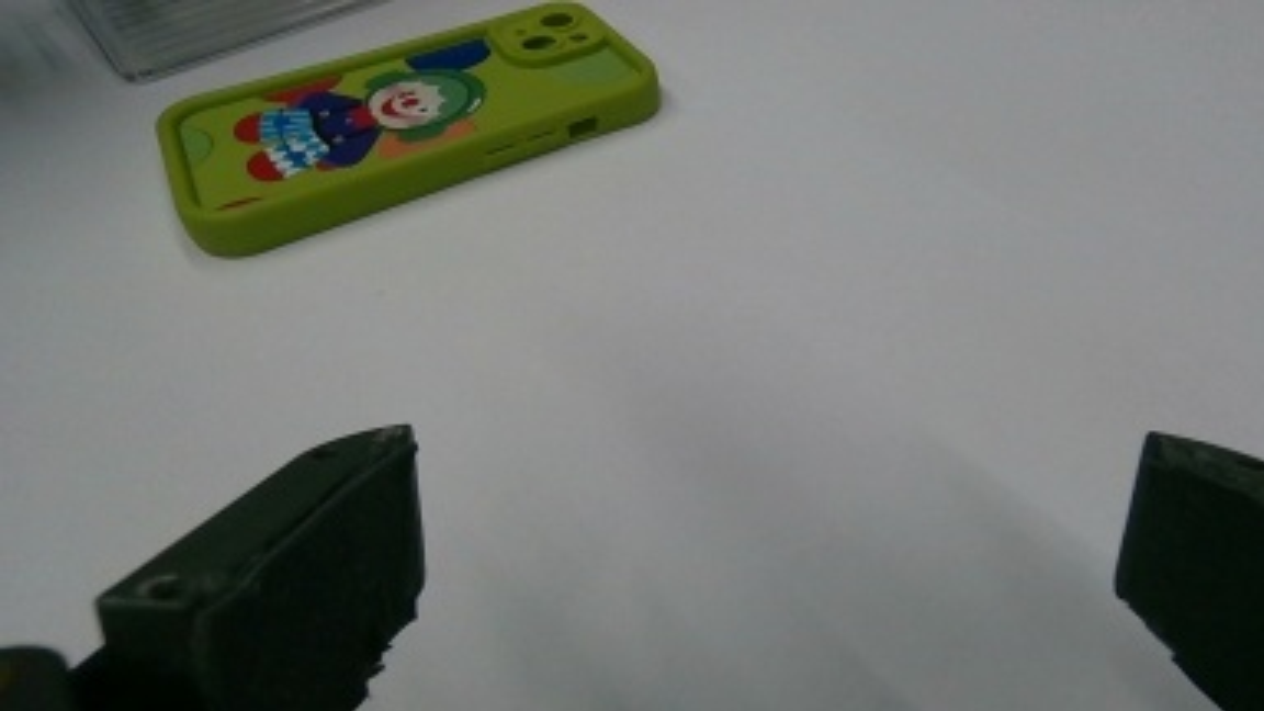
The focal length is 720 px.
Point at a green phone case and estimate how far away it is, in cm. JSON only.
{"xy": [311, 146], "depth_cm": 21.8}
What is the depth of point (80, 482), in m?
0.16
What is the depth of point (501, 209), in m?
0.22
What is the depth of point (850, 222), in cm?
20.9
